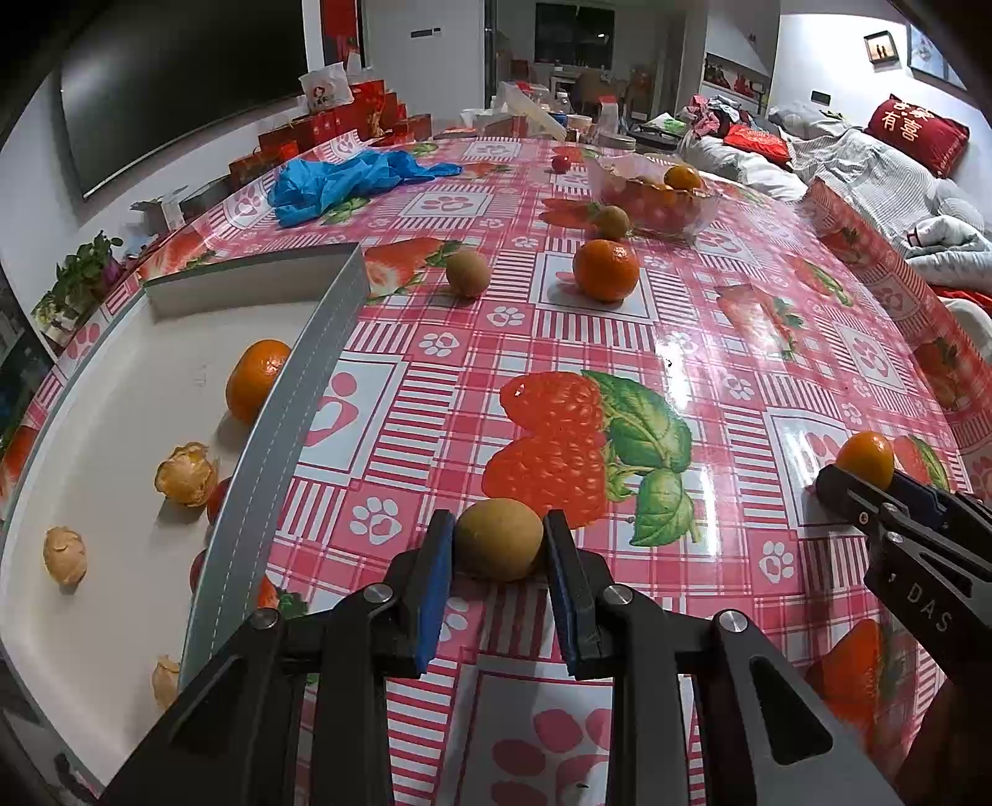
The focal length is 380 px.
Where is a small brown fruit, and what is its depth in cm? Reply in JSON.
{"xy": [497, 535], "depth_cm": 10.5}
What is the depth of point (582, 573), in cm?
8.6
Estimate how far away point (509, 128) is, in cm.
60.4
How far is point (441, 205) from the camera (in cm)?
30.6
